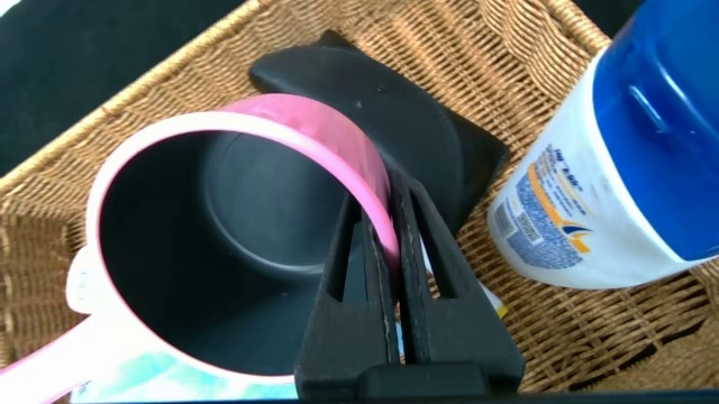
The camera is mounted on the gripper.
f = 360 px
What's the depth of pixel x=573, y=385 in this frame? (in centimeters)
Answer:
19.5cm.
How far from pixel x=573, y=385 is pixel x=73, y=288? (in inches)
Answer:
12.9in.
